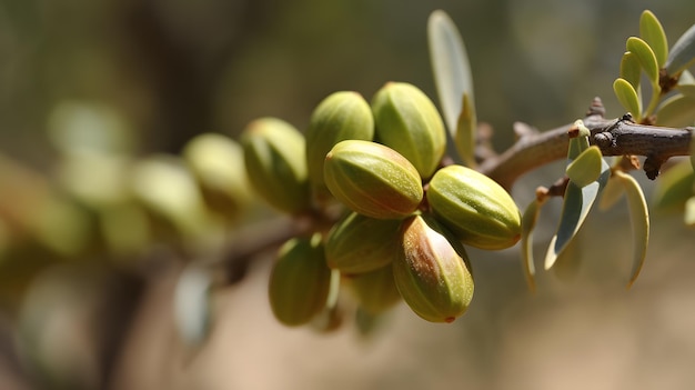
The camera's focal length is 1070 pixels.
What is the maximum extent of the blurred green leaf located at (451,72)?
[1] 50 millimeters
[2] 32 millimeters
2
Before the grasp: does the cluster of fruit located at (378,207) fit within a 120 millimeters grip aperture?
[1] No
[2] Yes
2
I'm curious how wide the blurred green leaf located at (451,72) is. (Unit: mm)
7 millimeters
Which is nearer in depth, the cluster of fruit located at (378,207) or the blurred green leaf located at (451,72)?
[1] the cluster of fruit
[2] the blurred green leaf
1
need width of the tree branch located at (601,137)
(Unit: mm)
7 millimeters
how wide would u say the green nut located at (335,130) is
(Unit: mm)
11 millimeters
I'd like the real length of the green nut located at (335,130), please. (Unit: mm)
18 millimeters
